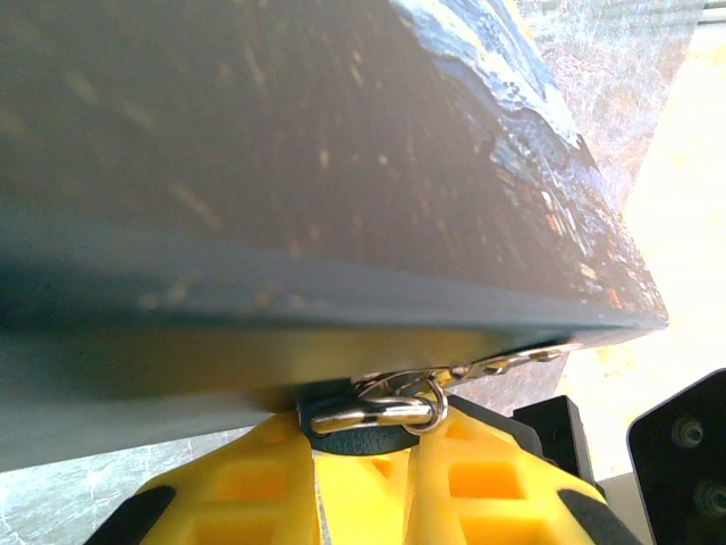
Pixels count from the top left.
Query: which one is more distant pixel (514, 439) or pixel (682, 228)
Result: pixel (682, 228)
Query: So is pixel (555, 23) further from the camera than 410 mm, would you say? Return a boolean.
Result: false
Query: From the camera, how far is pixel (646, 375)? Measure in millimeters.
Result: 589 mm
Query: If you stretched a string from pixel (675, 513) straight to pixel (514, 439), how long would it be? Measure in millimeters.
Result: 44 mm
Query: In this image, which is closer: pixel (597, 401) or pixel (192, 453)?
Result: pixel (192, 453)
Query: Pixel (597, 401) to pixel (192, 453), how far? Measure in millimeters.
Result: 594 mm
Query: Checking: how far is pixel (675, 513) from my camera right now? Measure in millimeters.
Result: 120 mm
Query: What's the as-the-crow-flies distance from pixel (682, 228) to pixel (555, 23)? Measure in millimeters.
Result: 423 mm
